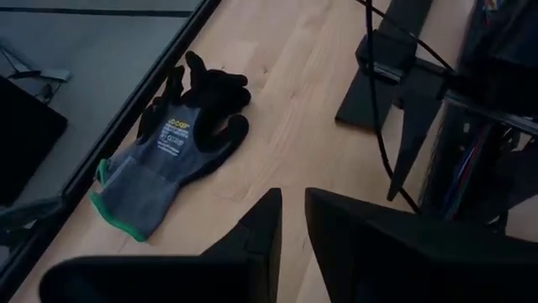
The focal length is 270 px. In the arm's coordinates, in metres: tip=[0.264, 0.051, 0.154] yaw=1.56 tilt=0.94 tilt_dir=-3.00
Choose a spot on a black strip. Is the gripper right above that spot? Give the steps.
Black strip: at (18, 269)
Where the gripper would land: (320, 271)
Error right in the picture ≈ -0.335 m
Error up in the picture ≈ 0.015 m
Picture right, in the arm's axes = (cos(yaw), sin(yaw)) = (cos(1.56), sin(1.56)) = (0.011, 1.000)
Picture up, in the arm's axes = (-sin(yaw), cos(yaw)) = (-1.000, 0.011)
Move = error right · picture right + error up · picture up = -0.335 · (0.011, 1.000) + 0.015 · (-1.000, 0.011) = (-0.019, -0.335) m
Target = tip + move = (0.264, 0.051) + (-0.019, -0.335) = (0.245, -0.284) m
Length of the move = √((-0.019)² + (-0.335)²) = 0.336 m
Lined up (within 0.02 m)? 0.336 ≥ 0.02, so no
